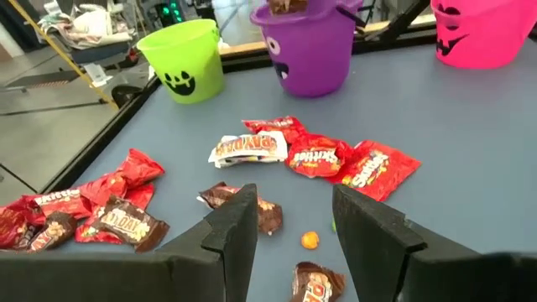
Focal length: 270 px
(1) In the direction the gripper is pointing, how far off is the orange candy located at x=310, y=237? Roughly is fine. Spell it out.
Solution: Eleven centimetres
(2) Relative to the gripper's current aim, how far over and up or down is the brown Payday bar located at x=317, y=283? Roughly is fine. Spell it out.
Solution: Right: two centimetres / down: ten centimetres
(3) Say the move that gets the fingers lined up with the orange candy located at x=310, y=237. Roughly is fine. Spell it out.
Solution: Right: three centimetres / down: ten centimetres
(4) Tell the distance of the fingers tips to the brown candy located at x=60, y=223. Roughly is fine. Spell it out.
Solution: Thirty-two centimetres
(5) In order to align with the green basket located at x=178, y=49, should the arm translate left or right?
Solution: Left
